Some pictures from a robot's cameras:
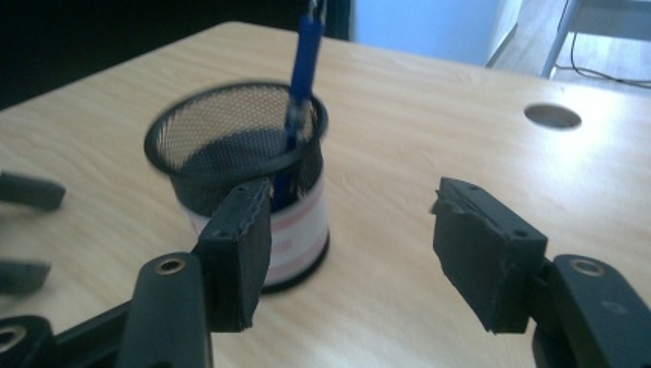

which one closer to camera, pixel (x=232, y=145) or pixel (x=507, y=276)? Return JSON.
{"estimate": "pixel (x=507, y=276)"}
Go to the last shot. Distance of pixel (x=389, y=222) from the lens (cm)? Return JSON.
{"estimate_cm": 23.9}
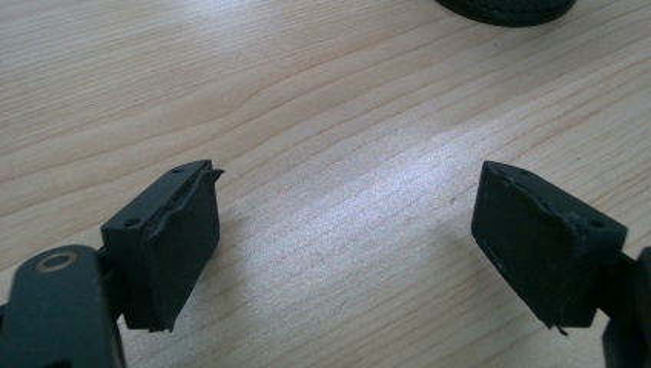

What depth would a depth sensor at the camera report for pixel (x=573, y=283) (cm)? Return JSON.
{"estimate_cm": 6.7}
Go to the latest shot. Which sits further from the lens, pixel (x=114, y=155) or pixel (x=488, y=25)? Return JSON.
{"estimate": "pixel (x=488, y=25)"}
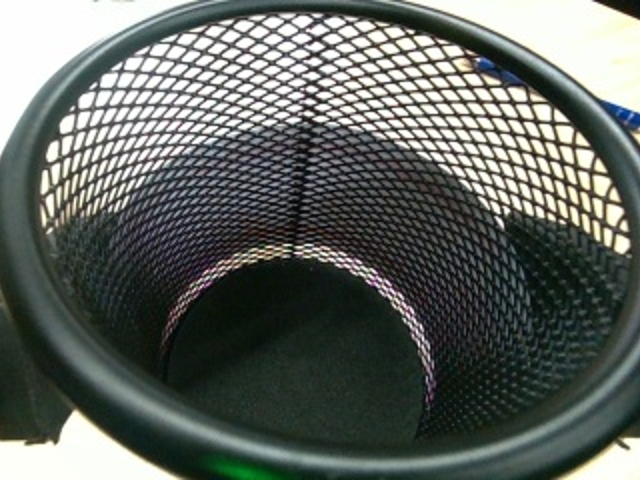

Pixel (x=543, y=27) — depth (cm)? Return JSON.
{"estimate_cm": 42.6}
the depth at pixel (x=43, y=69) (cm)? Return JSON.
{"estimate_cm": 30.8}
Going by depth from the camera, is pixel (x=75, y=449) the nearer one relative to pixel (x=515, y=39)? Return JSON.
{"estimate": true}
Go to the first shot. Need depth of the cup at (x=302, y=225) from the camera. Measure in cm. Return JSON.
{"estimate_cm": 18.0}
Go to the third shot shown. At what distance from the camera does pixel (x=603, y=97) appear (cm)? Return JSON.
{"estimate_cm": 35.3}
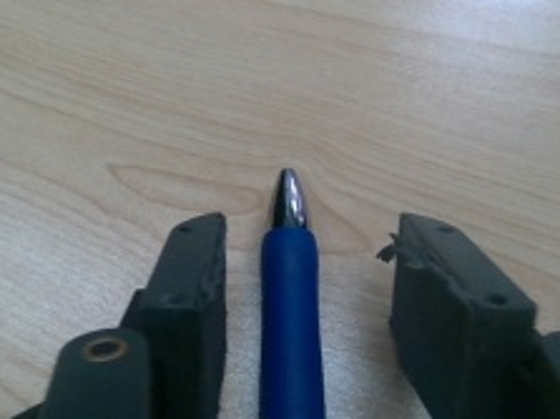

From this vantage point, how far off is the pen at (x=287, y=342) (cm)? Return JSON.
{"estimate_cm": 9.9}
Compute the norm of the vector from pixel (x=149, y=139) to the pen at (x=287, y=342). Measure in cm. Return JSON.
{"estimate_cm": 6.1}
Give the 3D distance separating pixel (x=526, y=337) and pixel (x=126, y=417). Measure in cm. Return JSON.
{"estimate_cm": 4.8}
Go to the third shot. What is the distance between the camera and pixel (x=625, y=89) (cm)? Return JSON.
{"estimate_cm": 36.4}
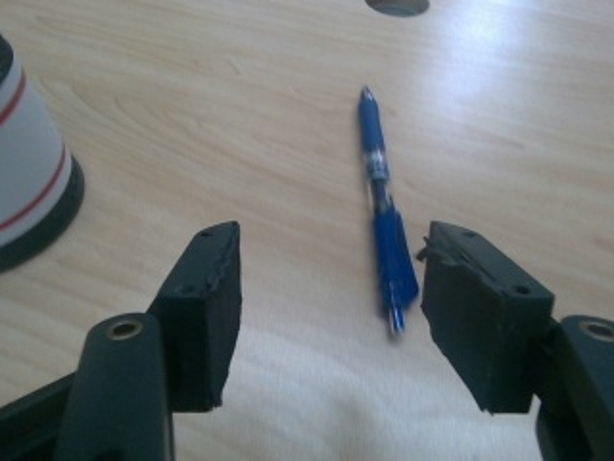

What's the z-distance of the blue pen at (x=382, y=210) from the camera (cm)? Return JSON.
{"estimate_cm": 19.2}
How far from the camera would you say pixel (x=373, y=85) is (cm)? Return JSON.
{"estimate_cm": 25.7}
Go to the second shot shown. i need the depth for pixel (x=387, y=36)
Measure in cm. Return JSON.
{"estimate_cm": 15.1}
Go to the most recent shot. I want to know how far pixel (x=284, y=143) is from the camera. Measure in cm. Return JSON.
{"estimate_cm": 22.4}
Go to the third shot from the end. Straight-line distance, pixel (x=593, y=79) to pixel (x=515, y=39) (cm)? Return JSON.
{"estimate_cm": 7.7}
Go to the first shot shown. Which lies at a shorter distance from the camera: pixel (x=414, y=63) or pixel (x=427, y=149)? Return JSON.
{"estimate": "pixel (x=427, y=149)"}
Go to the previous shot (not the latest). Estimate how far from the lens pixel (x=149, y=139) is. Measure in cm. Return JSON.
{"estimate_cm": 13.0}
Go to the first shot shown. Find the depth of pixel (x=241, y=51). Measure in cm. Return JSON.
{"estimate_cm": 50.7}
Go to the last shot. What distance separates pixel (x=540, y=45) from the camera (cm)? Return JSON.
{"estimate_cm": 29.3}
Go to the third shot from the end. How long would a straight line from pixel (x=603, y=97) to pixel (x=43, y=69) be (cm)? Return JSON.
{"estimate_cm": 42.9}
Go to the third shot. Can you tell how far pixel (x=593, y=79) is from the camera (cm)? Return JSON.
{"estimate_cm": 37.1}
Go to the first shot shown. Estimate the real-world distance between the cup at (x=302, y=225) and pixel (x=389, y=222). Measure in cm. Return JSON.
{"estimate_cm": 8.3}
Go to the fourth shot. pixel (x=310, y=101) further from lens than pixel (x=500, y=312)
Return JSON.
{"estimate": true}
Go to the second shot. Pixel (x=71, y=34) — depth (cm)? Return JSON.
{"estimate_cm": 14.6}
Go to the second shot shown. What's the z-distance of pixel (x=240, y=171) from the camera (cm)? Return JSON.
{"estimate_cm": 11.8}
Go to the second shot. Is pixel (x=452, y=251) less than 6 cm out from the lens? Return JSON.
{"estimate": false}
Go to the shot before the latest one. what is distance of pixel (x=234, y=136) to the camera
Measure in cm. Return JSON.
{"estimate_cm": 13.1}
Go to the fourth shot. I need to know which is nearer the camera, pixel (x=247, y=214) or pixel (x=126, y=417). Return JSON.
{"estimate": "pixel (x=126, y=417)"}
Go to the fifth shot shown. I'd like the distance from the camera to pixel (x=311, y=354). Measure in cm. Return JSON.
{"estimate_cm": 15.9}
